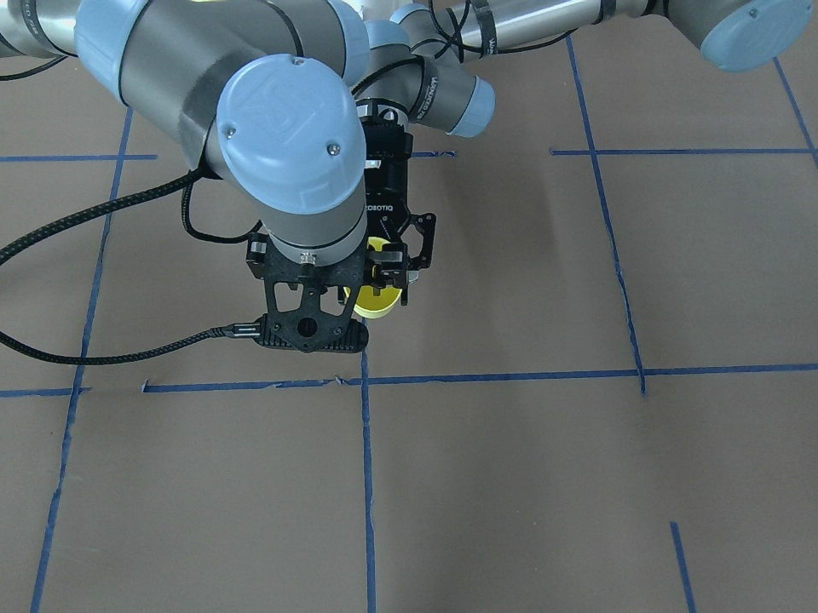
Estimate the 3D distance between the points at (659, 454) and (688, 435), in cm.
5.2
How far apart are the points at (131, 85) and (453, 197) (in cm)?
67.3
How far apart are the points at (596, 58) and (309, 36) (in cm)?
86.3
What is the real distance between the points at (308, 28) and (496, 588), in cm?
65.6
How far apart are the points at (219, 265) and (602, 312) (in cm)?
58.9
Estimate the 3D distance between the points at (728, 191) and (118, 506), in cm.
105.7
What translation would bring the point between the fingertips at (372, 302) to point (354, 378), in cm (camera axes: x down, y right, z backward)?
10.5, -3.6, -16.9
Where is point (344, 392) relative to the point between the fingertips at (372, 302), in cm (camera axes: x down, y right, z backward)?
12.3, -4.8, -15.6
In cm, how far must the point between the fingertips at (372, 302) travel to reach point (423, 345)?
21.1
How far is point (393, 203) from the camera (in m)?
0.67
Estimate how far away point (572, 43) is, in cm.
112.5
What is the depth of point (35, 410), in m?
0.80
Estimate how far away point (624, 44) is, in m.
1.13
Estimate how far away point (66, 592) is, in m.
0.71
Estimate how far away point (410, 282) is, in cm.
66.2
